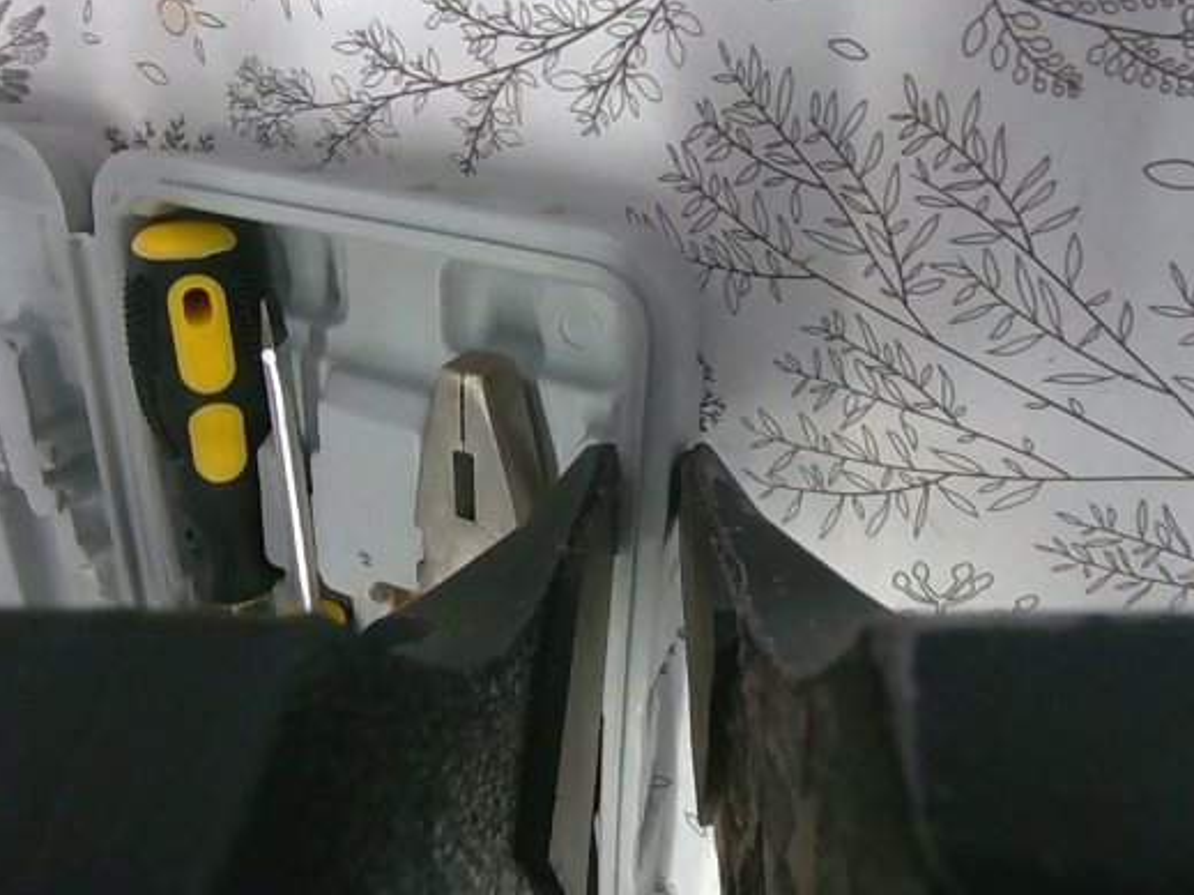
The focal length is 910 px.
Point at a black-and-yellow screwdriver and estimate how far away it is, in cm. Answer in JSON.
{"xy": [196, 286], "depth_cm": 16.3}
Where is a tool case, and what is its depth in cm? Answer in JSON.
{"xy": [37, 502], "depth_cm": 21.5}
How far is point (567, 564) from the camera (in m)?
0.094
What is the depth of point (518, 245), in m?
0.147
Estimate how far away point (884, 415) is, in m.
0.145
